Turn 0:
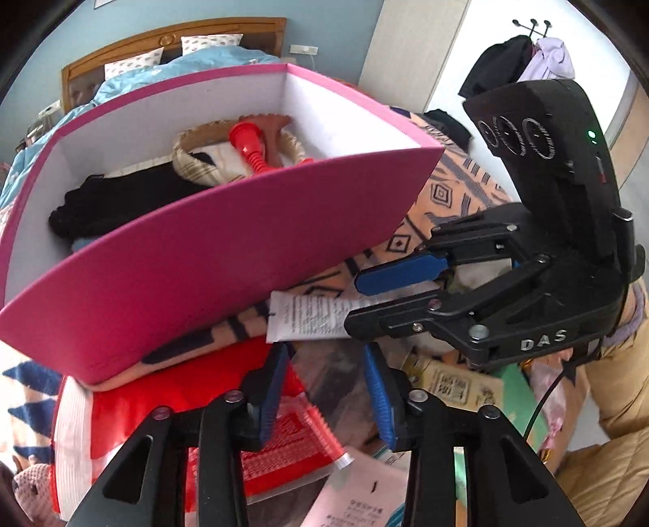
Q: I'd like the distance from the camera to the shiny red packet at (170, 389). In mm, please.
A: 114mm.
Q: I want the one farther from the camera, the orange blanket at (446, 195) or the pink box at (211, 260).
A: The orange blanket.
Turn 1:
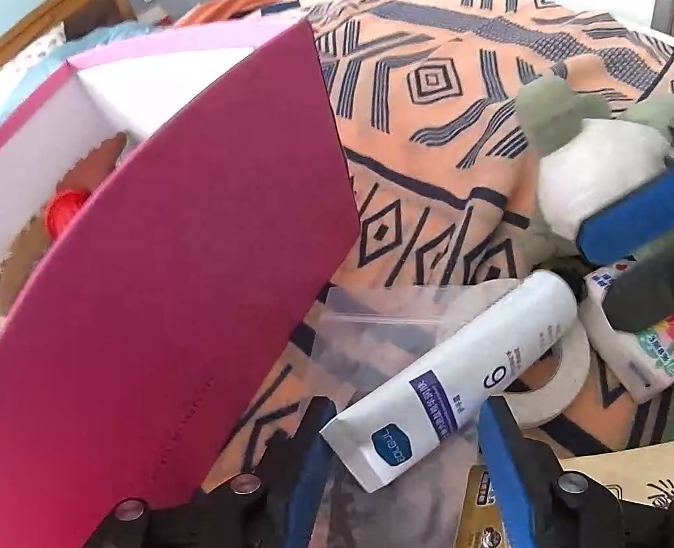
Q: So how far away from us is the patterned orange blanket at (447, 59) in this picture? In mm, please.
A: 271mm.
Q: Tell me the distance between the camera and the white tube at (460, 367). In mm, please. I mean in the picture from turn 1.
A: 110mm.
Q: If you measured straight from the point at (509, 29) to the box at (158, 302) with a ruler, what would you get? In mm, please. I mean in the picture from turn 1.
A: 360mm.
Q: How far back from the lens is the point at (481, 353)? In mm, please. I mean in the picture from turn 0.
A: 72mm.
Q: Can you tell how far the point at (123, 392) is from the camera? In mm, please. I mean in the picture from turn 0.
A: 108mm.
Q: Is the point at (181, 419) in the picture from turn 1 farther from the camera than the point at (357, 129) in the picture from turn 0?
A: No.
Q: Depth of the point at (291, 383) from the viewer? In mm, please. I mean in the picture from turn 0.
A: 119mm.
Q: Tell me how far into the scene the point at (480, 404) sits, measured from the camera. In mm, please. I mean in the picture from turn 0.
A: 114mm.
